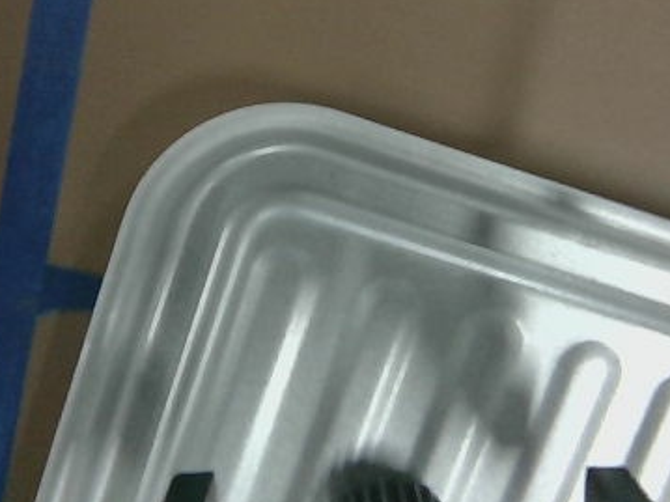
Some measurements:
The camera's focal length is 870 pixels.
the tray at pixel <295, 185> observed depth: 15.4 centimetres
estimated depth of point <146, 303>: 15.7 centimetres
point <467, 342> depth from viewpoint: 16.3 centimetres
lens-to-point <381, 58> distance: 15.2 centimetres
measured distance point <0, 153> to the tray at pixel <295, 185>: 5.2 centimetres
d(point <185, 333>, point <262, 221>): 2.5 centimetres
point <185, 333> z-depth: 15.9 centimetres
